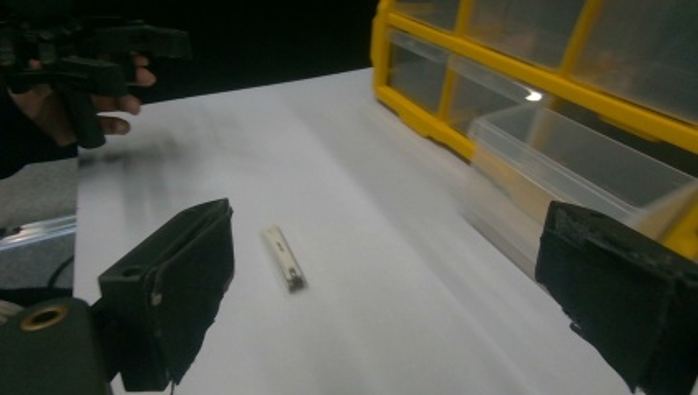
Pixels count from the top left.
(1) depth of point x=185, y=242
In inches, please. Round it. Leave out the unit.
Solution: 3
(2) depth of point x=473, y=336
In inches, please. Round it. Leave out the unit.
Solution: 9
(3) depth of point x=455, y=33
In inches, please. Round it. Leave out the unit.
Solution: 14
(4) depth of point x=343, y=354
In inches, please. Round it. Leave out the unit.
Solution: 9
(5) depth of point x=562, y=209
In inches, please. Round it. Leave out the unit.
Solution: 3
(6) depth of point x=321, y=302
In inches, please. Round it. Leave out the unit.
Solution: 10
